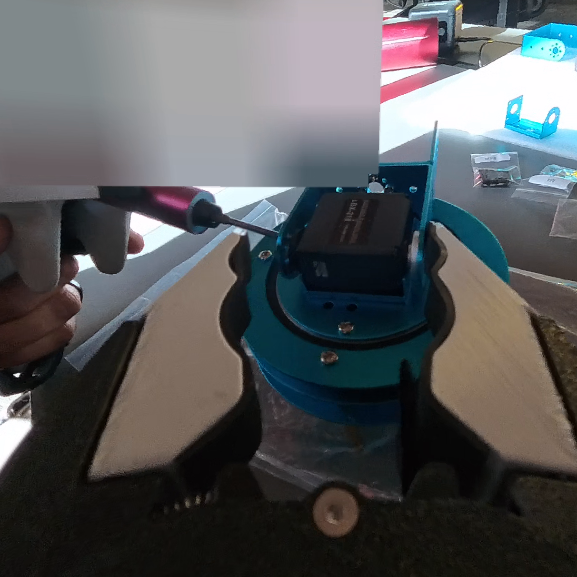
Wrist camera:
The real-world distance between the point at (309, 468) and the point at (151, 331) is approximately 13.1 cm.
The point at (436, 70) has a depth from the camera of 51.3 cm.
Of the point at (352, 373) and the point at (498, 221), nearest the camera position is the point at (352, 373).
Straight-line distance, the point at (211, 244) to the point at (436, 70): 42.9 cm.
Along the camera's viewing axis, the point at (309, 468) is 19.0 cm out.
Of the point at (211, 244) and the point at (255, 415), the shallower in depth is the point at (255, 415).
